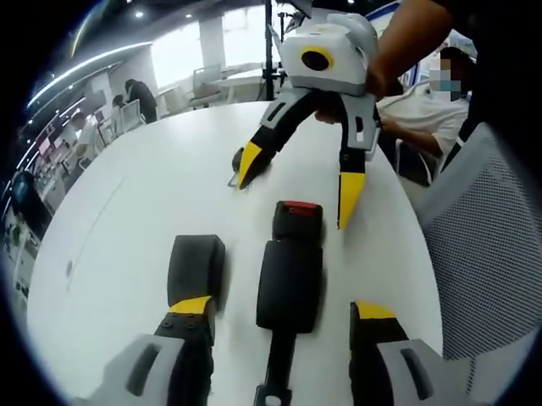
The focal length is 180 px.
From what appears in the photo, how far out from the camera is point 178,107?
2723 millimetres

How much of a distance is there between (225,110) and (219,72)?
2575 mm

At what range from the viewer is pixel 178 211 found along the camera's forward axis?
22.7 cm

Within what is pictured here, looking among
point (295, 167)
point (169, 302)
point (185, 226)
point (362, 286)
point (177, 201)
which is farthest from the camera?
point (295, 167)

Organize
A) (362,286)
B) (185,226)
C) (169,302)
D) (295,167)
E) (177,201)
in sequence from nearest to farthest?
(169,302) < (362,286) < (185,226) < (177,201) < (295,167)

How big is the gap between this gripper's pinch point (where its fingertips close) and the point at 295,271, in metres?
0.03

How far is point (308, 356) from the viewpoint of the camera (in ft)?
0.38

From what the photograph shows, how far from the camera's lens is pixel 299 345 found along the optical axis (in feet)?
0.41

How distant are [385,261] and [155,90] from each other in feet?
12.64

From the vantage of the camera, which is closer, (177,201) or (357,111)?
(357,111)

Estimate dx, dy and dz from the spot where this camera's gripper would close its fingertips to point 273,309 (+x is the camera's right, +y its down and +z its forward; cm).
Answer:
(-0.8, 1.0, 0.7)

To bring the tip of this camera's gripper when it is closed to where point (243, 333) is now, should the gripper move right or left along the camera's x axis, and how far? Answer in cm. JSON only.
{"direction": "left", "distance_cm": 3.4}

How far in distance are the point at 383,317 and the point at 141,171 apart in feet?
1.57

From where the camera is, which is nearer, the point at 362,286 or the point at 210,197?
the point at 362,286

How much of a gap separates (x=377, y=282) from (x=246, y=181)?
17.4 centimetres

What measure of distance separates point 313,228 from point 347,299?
0.08 metres

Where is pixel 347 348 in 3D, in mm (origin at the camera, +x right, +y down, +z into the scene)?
(60, 112, 118)

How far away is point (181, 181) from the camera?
0.27 m

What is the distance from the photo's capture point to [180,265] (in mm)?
144

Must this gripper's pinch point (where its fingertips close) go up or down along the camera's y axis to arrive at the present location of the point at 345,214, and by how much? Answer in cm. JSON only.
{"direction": "up", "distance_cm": 6.2}

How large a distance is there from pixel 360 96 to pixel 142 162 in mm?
478

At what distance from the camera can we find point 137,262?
174 mm

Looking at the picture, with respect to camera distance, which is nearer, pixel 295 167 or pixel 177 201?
pixel 177 201

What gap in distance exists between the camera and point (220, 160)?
1.003 ft

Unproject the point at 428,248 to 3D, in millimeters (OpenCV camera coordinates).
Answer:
(205, 40, 181)

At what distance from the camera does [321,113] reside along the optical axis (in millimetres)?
183

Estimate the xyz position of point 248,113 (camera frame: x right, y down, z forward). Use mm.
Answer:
(-94, -330, 490)
